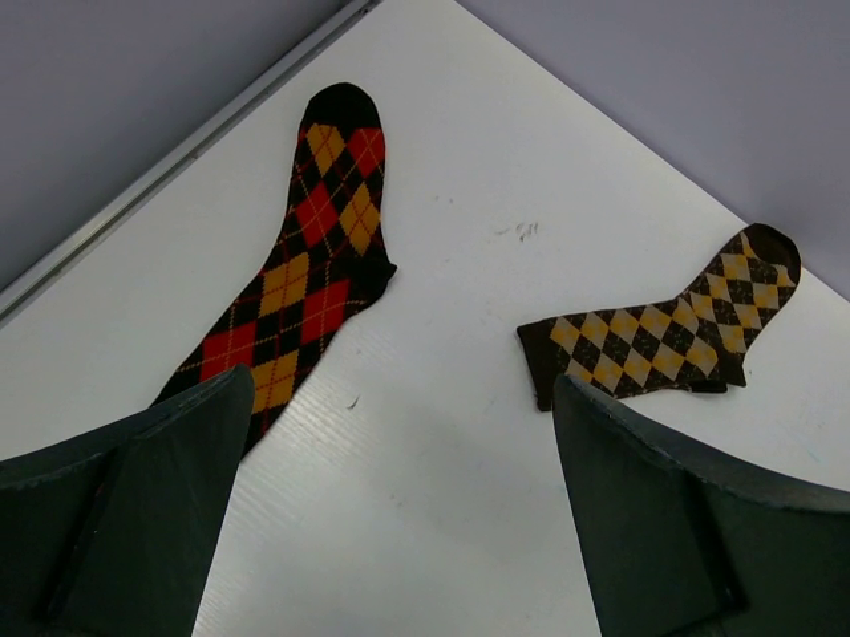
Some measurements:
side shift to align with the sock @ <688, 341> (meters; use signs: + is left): -0.234
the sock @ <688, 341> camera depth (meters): 0.449
